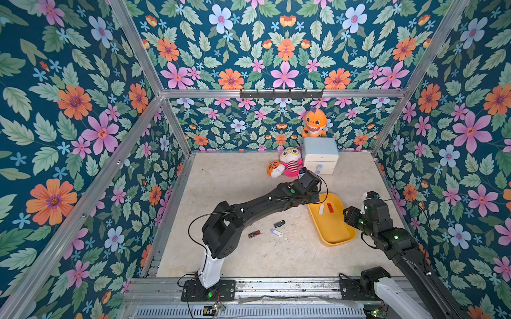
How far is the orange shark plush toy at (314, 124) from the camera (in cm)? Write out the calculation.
True size ≈ 13.7 cm
Edge pixels: (314, 112), (314, 137)
Apparent size = 137 − 112 = 25 px
Focal length ≈ 190 px
Distance from the camera = focal length × true size ÷ apparent size = 190 × 13.7 ÷ 25 = 104.1 cm
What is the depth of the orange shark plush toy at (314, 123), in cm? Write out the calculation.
True size ≈ 10.6 cm
Edge pixels: (304, 123), (325, 123)
Apparent size = 325 − 304 = 21 px
Distance from the camera = focal length × true size ÷ apparent size = 190 × 10.6 ÷ 21 = 95.9 cm
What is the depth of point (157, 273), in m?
0.808
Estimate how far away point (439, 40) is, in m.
0.765
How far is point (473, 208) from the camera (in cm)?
66.8
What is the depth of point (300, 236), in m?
0.894
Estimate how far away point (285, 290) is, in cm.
76.5
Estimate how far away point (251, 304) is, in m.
0.722
